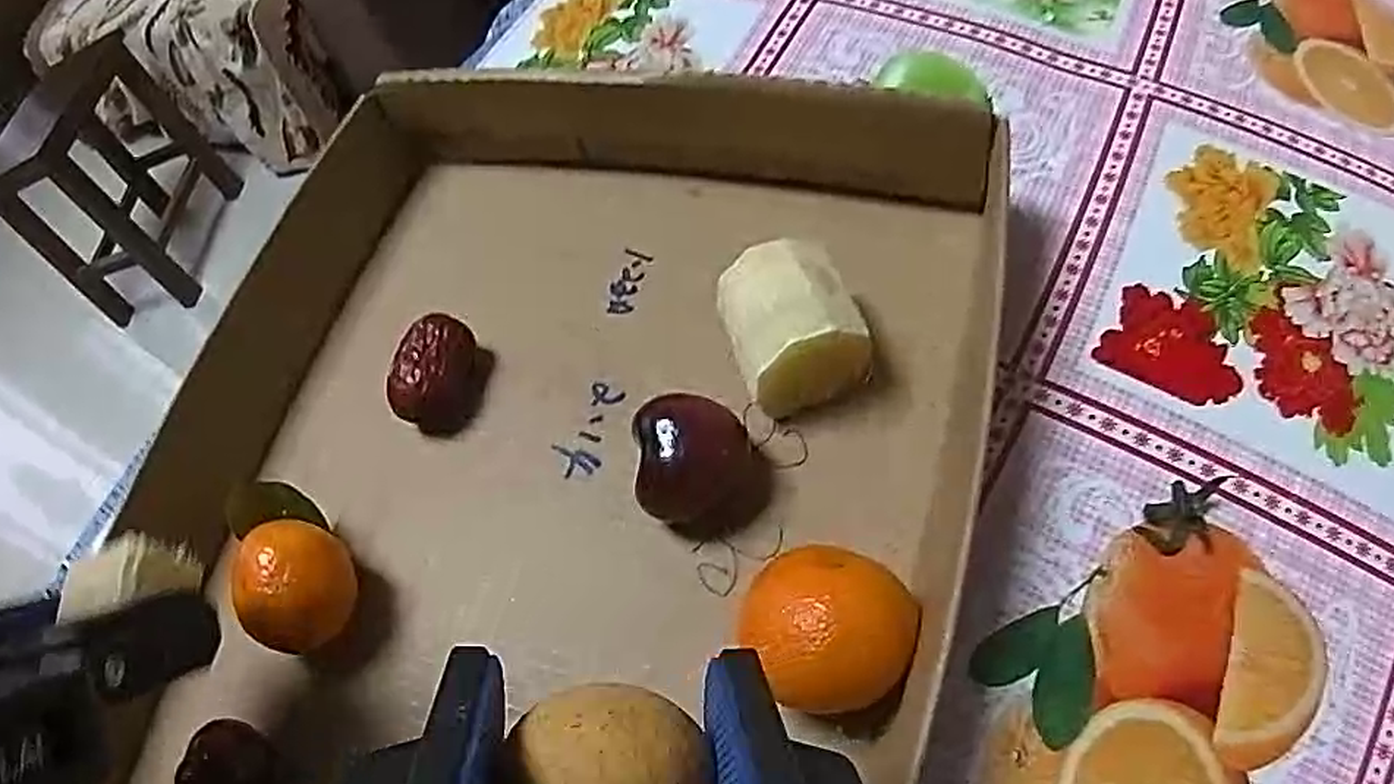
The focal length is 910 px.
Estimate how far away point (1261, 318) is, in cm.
19.0
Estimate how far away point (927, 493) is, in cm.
20.1
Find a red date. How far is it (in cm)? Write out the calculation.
Position in the image: (434, 371)
Opposite edges: (413, 427), (466, 322)
Apparent span = √((466 − 413)² + (427 − 322)²) = 118 px
True span ≈ 3.2 cm
Depth = focal length × true span / apparent span = 910 × 3.2 / 118 = 24.7 cm
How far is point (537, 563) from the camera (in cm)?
22.2
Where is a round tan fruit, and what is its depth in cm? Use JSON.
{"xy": [603, 774], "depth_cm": 10.4}
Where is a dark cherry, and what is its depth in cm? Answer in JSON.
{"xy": [689, 462], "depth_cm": 20.0}
